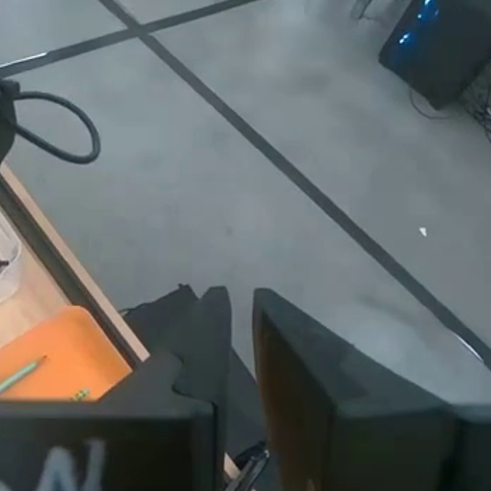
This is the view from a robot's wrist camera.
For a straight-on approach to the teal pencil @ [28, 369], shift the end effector 18.1 cm to the left and 23.8 cm down.
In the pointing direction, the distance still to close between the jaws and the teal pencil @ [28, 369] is 30.2 cm.
